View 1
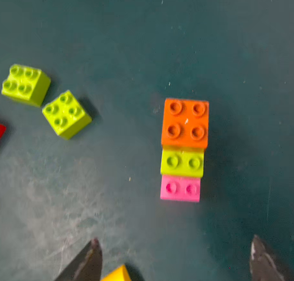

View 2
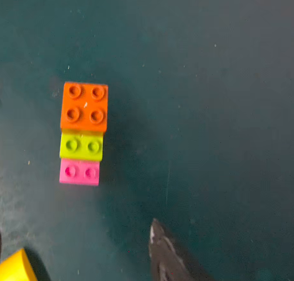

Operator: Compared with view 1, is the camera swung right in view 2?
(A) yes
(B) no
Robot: A
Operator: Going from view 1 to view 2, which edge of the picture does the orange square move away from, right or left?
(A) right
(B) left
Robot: A
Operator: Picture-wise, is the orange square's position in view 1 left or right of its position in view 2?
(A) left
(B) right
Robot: B
